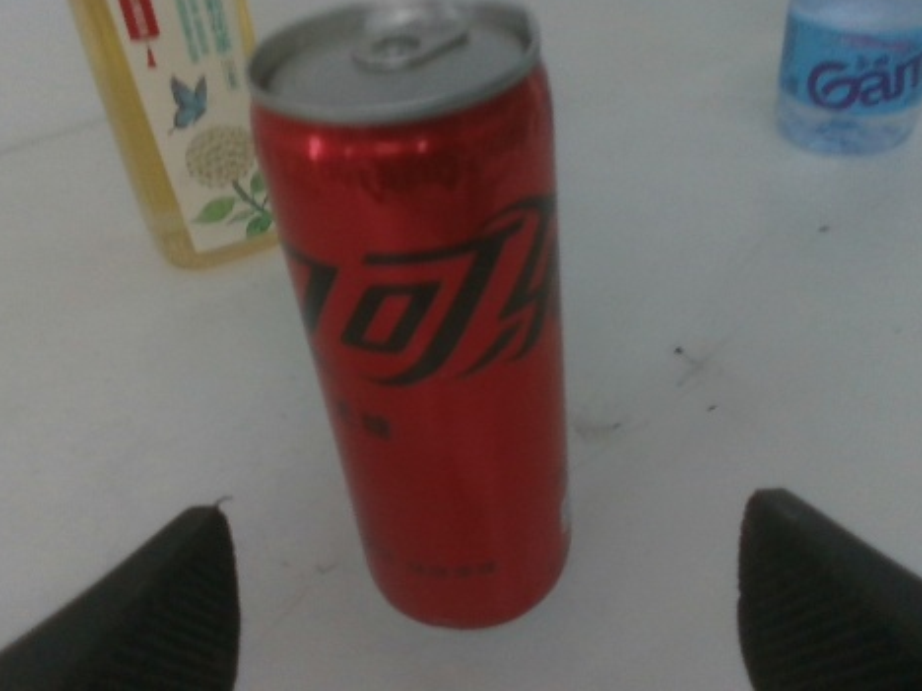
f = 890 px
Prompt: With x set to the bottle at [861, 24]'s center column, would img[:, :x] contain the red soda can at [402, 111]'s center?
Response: yes

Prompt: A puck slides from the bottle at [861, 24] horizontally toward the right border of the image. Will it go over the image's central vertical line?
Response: no

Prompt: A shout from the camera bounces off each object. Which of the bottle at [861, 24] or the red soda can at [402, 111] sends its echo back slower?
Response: the bottle

